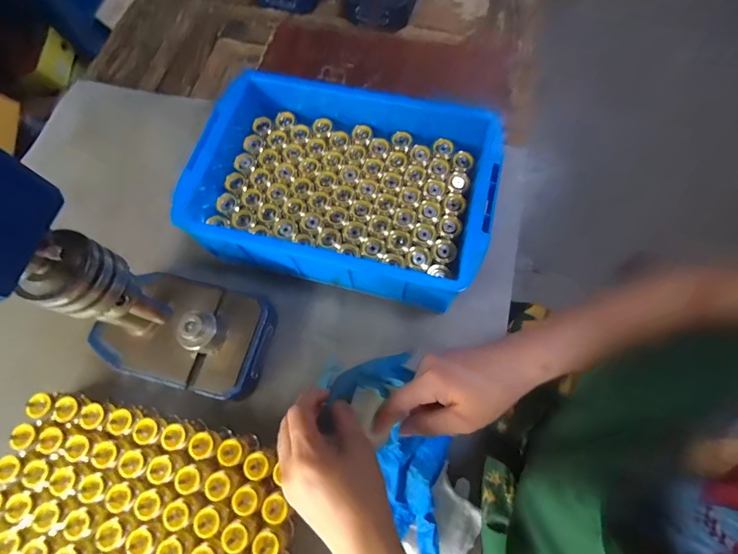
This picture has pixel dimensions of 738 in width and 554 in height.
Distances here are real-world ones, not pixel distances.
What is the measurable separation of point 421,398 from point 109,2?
63.79 inches

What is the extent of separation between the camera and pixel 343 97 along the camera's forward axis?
46.9 centimetres

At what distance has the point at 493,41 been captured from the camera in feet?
2.170

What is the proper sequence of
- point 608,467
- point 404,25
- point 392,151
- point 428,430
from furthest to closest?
point 404,25
point 392,151
point 428,430
point 608,467

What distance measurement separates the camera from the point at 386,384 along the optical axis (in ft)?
1.197

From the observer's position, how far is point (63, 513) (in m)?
0.374

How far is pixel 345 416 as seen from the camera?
31.5 centimetres

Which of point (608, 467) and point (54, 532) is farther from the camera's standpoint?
point (54, 532)

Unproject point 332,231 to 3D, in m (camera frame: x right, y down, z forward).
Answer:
(-0.045, -0.056, 0.446)

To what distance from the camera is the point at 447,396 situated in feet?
0.968

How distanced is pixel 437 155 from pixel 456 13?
41.3 cm

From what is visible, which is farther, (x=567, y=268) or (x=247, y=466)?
(x=567, y=268)

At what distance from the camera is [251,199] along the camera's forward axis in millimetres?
466

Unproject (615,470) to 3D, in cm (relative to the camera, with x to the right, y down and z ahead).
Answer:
(15.5, 12.1, 22.7)

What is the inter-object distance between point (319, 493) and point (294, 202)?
32.7cm

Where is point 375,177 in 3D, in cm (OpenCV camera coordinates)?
(0.8, -13.0, 47.5)

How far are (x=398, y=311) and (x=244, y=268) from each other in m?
0.214

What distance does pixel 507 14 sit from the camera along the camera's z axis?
26.06 inches

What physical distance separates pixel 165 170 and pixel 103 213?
112 millimetres

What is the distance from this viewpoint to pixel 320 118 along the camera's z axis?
506 millimetres

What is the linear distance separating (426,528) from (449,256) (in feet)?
0.939

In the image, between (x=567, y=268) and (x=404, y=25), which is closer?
(x=404, y=25)

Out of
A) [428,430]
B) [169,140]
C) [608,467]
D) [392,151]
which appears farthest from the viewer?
[169,140]
